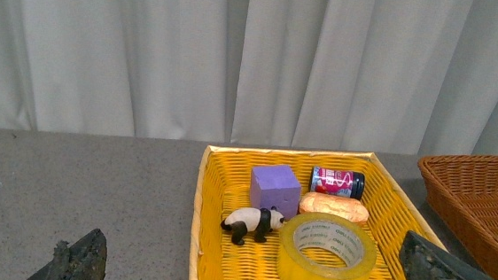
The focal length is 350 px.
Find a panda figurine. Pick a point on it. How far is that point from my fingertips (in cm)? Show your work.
Where the fingertips would meet: pixel (253, 241), depth ≈ 10.2 cm
Panda figurine: pixel (246, 220), depth ≈ 46.4 cm
Ahead = object depth − fingertip depth = 46.4 − 10.2 = 36.2 cm
Right of the fingertips ≈ 2.9 cm
Down from the fingertips ≈ 3.7 cm
Straight-line distance = √(ahead² + right² + down²) = √(36.2² + 2.9² + 3.7²) = 36.5 cm
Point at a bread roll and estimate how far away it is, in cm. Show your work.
Position in the image: (348, 209)
Edge pixels: (300, 200), (368, 213)
Span in the image = √((368 − 300)² + (213 − 200)²) = 69 px
Real span ≈ 9.4 cm
Depth = focal length × real span ÷ span in the image = 350 × 9.4 ÷ 69 = 47.7 cm
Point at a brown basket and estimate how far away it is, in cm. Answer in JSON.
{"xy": [462, 184], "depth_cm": 60.3}
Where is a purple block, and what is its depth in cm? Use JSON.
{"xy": [274, 187], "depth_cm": 48.7}
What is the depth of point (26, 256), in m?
0.454
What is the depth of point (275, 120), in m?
0.704
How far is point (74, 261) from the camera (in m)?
0.081
